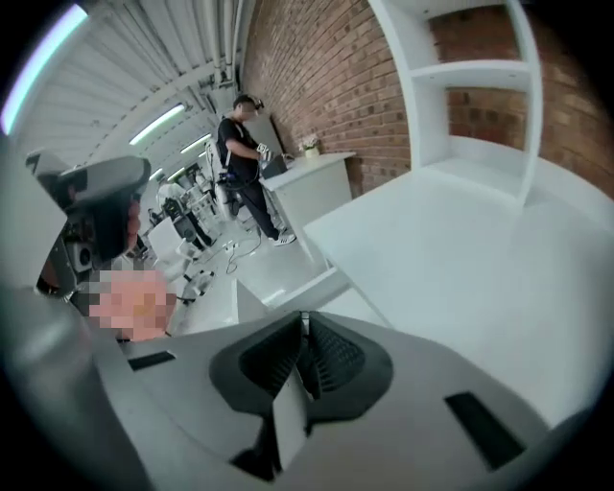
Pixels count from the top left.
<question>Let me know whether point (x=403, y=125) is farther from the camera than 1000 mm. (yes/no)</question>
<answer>No</answer>
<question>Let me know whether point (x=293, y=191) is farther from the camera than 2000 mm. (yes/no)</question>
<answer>No</answer>
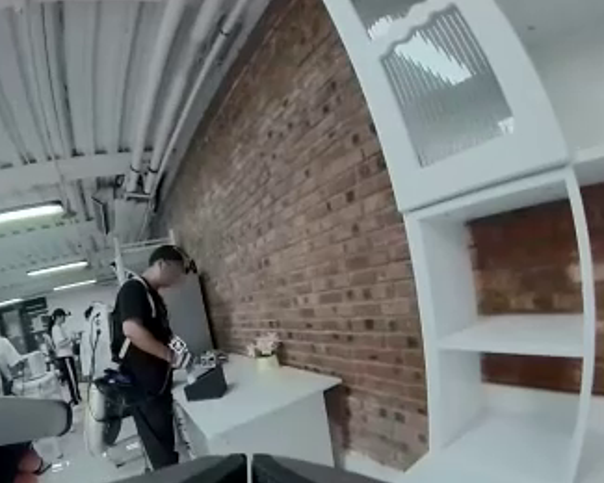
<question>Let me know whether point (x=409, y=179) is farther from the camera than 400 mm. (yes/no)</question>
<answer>Yes</answer>
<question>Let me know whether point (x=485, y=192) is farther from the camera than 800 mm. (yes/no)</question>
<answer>No</answer>
